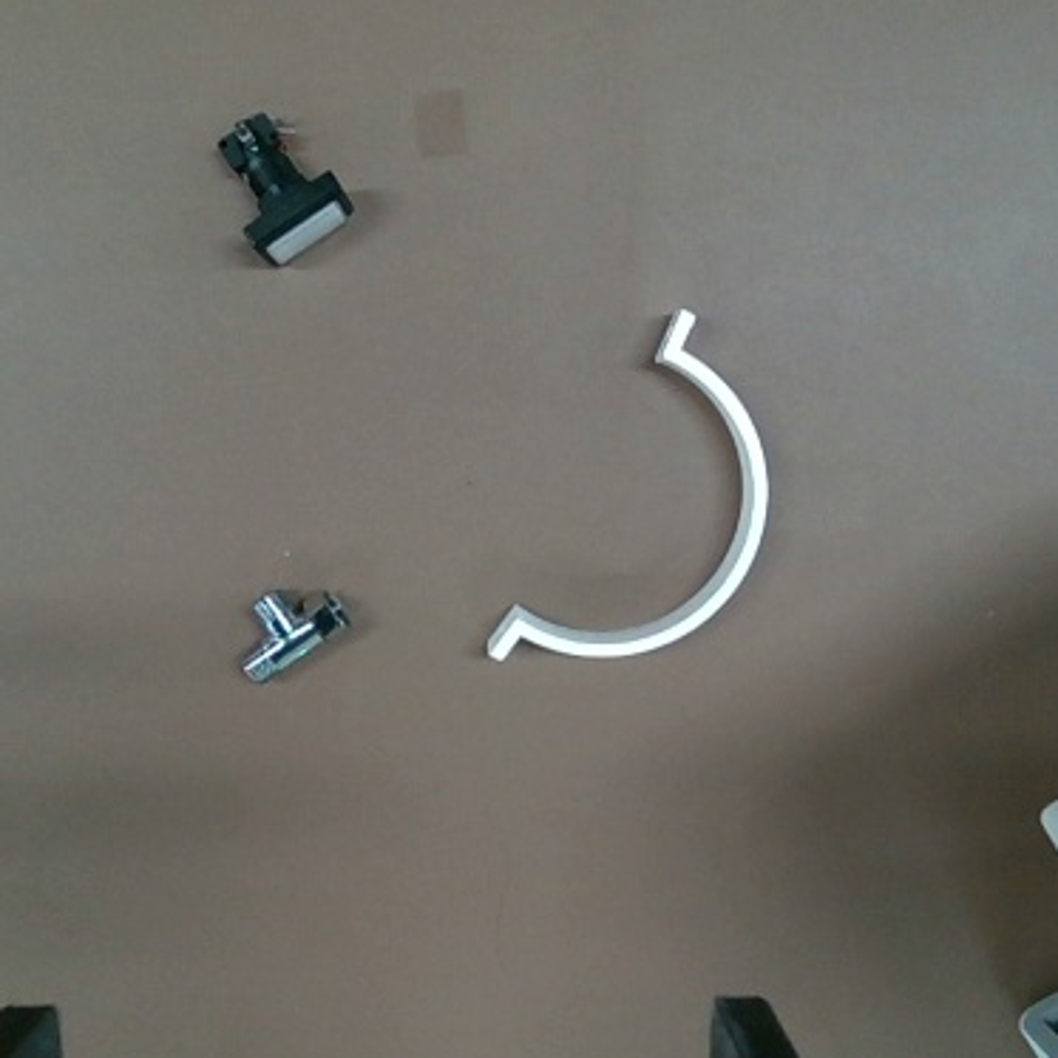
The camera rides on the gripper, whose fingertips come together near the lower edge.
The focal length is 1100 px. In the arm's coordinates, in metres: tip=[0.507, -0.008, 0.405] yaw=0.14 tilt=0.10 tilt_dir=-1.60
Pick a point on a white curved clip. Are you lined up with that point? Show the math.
White curved clip: at (520, 625)
Going straight down, the gripper lands at: (455, 579)
Offset right in the picture ~ 0.032 m
Offset up in the picture ~ -0.022 m
Picture right, in the arm's axes = (cos(yaw), sin(yaw)) = (cos(0.14), sin(0.14)) = (0.990, 0.140)
Picture up, in the arm's axes = (-sin(yaw), cos(yaw)) = (-0.140, 0.990)
Move = offset right * picture right + offset up * picture up = 0.032 * (0.990, 0.140) + (-0.022) * (-0.140, 0.990) = (0.035, -0.017) m
Goal = tip + move = (0.507, -0.008) + (0.035, -0.017) = (0.542, -0.025) m
Length of the move = sqrt(0.035**2 + (-0.017)**2) = 0.039 m
Lined up (within 0.02 m)? 0.039 >= 0.02, so no
